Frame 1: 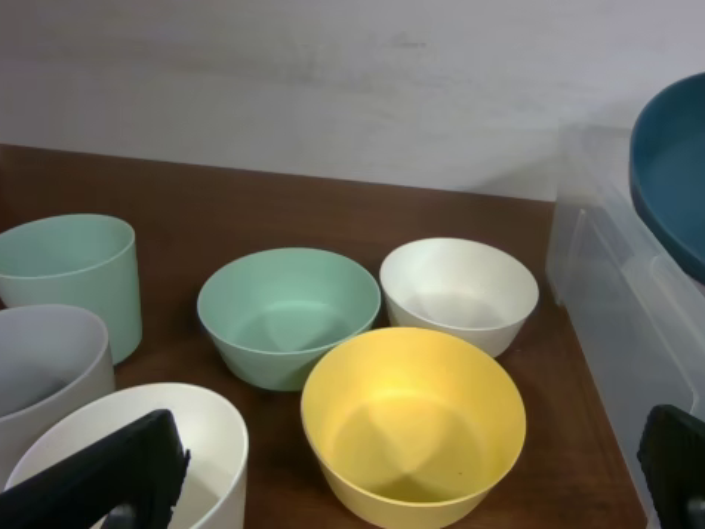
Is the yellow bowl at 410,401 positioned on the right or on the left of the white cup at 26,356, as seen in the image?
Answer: right
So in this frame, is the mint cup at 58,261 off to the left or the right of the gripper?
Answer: left
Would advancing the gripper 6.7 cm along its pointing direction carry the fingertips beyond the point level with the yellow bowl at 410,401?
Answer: no
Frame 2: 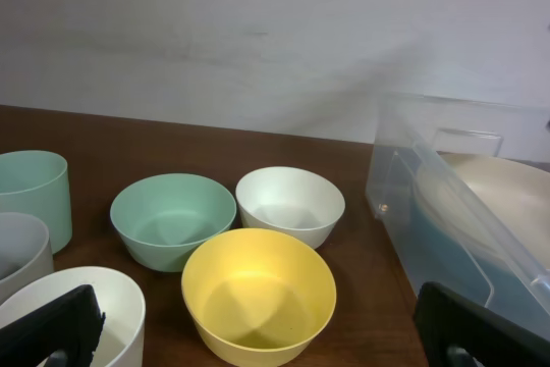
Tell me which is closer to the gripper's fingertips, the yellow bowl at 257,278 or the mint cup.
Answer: the yellow bowl
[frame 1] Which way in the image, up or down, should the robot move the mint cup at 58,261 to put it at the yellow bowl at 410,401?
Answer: down
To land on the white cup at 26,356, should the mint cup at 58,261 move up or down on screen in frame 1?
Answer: down
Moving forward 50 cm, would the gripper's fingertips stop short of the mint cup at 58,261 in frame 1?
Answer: no
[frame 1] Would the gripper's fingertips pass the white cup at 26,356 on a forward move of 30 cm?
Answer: yes
